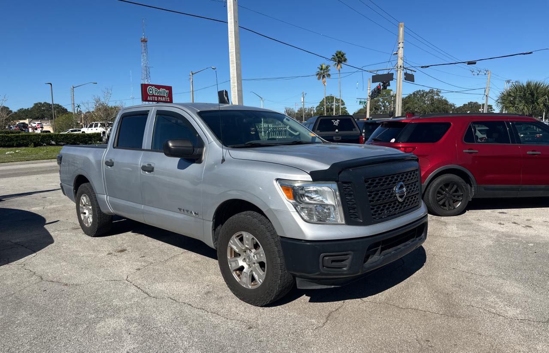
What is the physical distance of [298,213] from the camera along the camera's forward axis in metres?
2.99

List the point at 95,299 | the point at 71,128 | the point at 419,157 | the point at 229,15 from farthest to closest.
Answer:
1. the point at 71,128
2. the point at 229,15
3. the point at 419,157
4. the point at 95,299

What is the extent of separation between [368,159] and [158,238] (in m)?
3.57

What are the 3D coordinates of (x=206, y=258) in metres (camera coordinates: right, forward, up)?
(-0.85, 4.75, -1.02)

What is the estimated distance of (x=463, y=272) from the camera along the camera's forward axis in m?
4.19

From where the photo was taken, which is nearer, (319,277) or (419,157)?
(319,277)

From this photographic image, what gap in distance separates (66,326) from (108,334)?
0.42 metres

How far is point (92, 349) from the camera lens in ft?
9.18

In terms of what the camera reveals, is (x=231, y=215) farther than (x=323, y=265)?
Yes

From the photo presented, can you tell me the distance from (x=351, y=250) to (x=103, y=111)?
53.3 m

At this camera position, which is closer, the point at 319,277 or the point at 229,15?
the point at 319,277

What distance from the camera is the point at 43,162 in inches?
784

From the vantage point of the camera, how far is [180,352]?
2.77m

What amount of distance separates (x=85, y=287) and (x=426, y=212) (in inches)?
139

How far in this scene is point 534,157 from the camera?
6625 mm

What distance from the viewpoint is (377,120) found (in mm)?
17094

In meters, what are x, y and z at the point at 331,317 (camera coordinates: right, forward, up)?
(0.49, 3.25, -1.20)

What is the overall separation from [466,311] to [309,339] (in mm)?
1440

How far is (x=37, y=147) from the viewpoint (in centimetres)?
2923

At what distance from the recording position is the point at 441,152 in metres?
6.55

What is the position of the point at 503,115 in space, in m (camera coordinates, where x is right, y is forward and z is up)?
(4.09, 6.83, 1.09)

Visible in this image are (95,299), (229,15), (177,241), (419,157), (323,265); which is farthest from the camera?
(229,15)

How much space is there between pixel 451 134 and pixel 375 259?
4.42 metres
